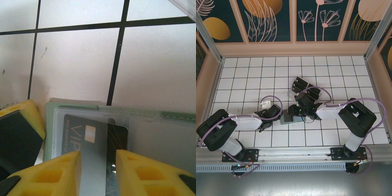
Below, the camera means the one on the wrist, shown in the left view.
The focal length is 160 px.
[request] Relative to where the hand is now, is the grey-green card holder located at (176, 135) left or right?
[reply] right
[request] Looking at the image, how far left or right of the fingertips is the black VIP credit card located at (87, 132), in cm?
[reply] left 0.8 cm
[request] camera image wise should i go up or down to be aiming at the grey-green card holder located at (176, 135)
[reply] up
